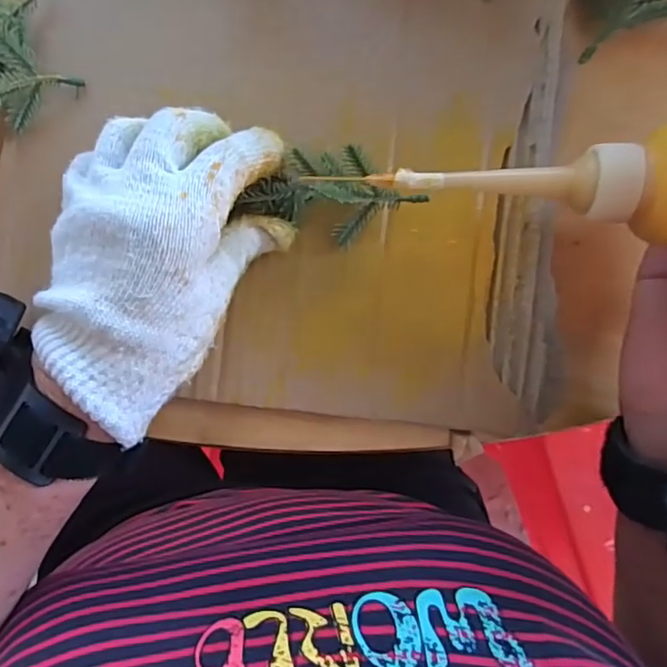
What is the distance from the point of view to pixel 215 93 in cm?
28.1

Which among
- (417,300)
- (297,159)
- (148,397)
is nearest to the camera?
(148,397)

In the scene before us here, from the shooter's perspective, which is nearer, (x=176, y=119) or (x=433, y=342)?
(x=176, y=119)

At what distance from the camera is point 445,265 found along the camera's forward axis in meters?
0.298

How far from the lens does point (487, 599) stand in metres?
0.260

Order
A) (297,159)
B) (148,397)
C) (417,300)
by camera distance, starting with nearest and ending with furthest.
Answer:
(148,397) → (297,159) → (417,300)

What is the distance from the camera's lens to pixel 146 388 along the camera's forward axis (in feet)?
0.733

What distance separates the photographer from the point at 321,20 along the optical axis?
0.284 m

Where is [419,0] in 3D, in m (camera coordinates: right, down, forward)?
(0.038, -0.164, 0.289)

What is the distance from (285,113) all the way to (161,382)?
0.502 ft

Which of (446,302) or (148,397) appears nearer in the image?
(148,397)

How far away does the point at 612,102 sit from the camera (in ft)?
1.022

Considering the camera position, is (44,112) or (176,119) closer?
(176,119)

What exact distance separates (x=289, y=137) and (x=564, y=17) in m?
0.143

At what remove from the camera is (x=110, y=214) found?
0.689 ft

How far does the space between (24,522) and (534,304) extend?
258 millimetres

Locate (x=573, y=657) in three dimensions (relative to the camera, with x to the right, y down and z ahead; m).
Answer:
(0.085, 0.122, 0.247)

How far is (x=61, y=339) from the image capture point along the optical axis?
21.7 centimetres

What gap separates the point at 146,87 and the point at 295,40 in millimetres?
79

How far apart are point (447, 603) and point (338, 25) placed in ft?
0.881

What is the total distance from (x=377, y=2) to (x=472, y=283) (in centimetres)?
14.6

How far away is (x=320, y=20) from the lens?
28.4 centimetres

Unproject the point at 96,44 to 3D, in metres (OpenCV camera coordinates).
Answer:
(-0.123, -0.150, 0.270)
